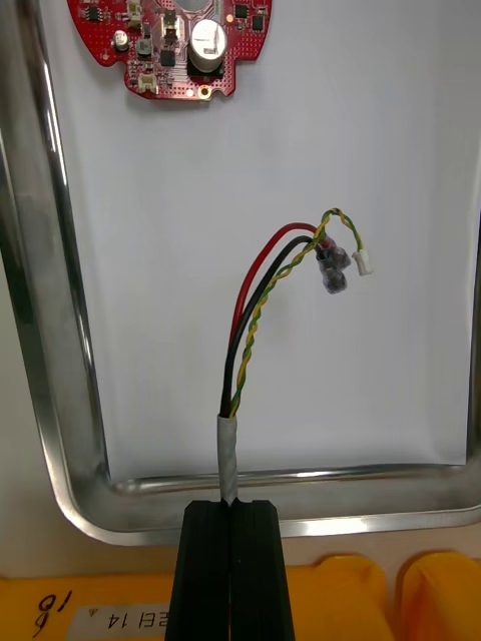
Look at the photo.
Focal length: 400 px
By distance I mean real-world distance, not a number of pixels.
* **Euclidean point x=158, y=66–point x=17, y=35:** 2.5 inches
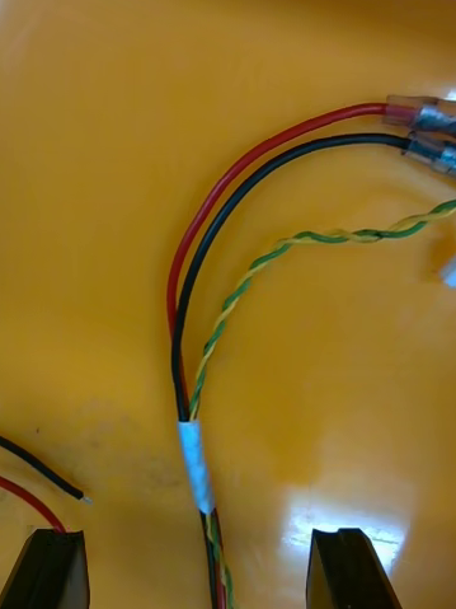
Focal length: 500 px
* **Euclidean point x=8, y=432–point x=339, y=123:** 3.7 inches
